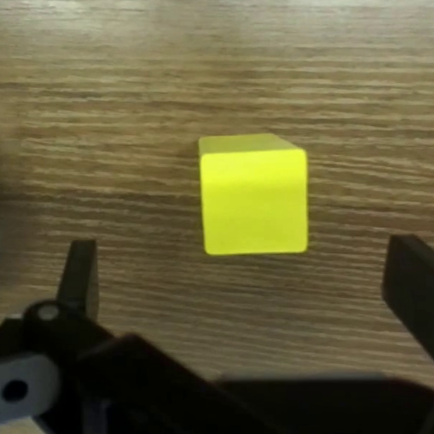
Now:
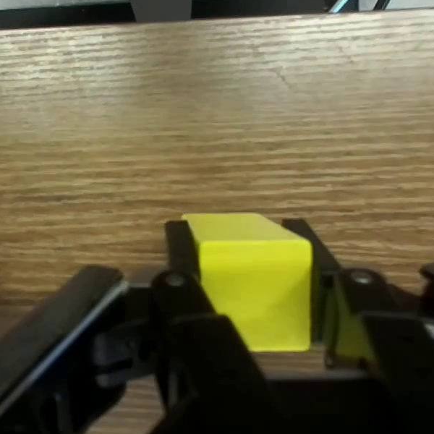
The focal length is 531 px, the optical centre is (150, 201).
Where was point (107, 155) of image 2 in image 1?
[137, 52]
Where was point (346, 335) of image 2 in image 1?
on the gripper
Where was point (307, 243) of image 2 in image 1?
moved
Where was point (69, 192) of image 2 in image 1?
[96, 89]
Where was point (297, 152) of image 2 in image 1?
[336, 61]
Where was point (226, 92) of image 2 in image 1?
out of view
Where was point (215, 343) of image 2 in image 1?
on the gripper
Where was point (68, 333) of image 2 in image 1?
on the gripper
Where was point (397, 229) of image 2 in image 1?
[430, 148]
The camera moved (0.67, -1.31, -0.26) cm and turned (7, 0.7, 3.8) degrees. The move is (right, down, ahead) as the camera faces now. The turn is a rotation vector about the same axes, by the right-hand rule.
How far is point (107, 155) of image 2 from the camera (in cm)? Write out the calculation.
In image 1: (137, 52)
Lens distortion: small
Without the rotation = (137, 52) rotated by (-7, -0.7, -3.8) degrees = (123, 121)
Parallax in y = 121 − 155 = -34 px
Pixels from centre = 121 − 201 = -80 px
Depth = (focal length × move down − pixels from centre × move ahead) ÷ parallax = (531 × (-1.31) − (-80) × (-0.26)) ÷ (-34) = (-695.61 − 20.8) ÷ (-34) = -716.41 ÷ (-34) = 21.1 cm
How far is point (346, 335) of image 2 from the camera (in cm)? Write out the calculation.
In image 1: it moves with the camera, so can't triangulate
Depth ≈ 11.7 cm
